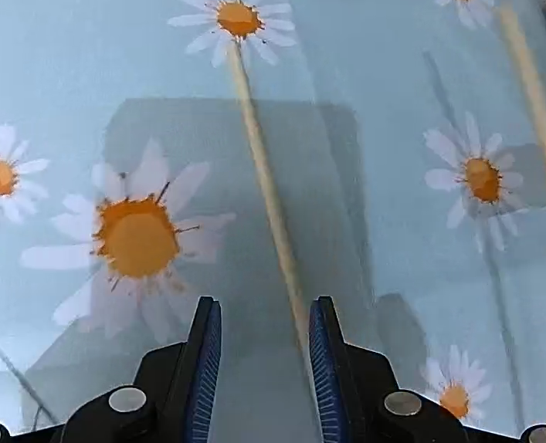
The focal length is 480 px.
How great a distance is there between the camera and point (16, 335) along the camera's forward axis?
129 mm

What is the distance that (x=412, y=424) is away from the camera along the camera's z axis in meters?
0.074

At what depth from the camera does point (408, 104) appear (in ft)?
0.684

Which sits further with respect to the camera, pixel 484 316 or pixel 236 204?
pixel 484 316

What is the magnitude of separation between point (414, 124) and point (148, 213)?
123 millimetres

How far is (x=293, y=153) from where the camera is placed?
7.10 inches

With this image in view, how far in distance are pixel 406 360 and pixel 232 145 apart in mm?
104

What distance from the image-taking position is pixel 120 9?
175 mm

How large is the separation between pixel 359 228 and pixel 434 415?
10.9 cm

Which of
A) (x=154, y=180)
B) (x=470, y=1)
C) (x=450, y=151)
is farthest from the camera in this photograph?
(x=470, y=1)

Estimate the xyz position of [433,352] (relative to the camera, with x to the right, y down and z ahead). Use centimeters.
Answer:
(6.3, 5.2, 17.5)

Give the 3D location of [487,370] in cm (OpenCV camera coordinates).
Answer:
(9.0, 6.4, 18.0)

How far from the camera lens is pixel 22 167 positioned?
14.5 centimetres

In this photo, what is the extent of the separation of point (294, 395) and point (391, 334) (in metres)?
0.044

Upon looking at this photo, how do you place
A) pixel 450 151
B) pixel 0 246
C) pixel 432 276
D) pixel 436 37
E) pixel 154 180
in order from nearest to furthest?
pixel 0 246 < pixel 154 180 < pixel 432 276 < pixel 450 151 < pixel 436 37

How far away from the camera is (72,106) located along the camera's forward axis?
0.157 metres

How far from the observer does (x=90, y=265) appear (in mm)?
144

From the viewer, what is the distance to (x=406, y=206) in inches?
7.50

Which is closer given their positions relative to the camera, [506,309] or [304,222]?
[304,222]

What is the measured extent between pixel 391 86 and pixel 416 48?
0.113 ft

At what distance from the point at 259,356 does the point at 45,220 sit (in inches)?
3.27

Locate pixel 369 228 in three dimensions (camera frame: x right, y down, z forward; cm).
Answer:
(3.7, 0.3, 18.1)

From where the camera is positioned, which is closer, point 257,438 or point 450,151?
point 257,438
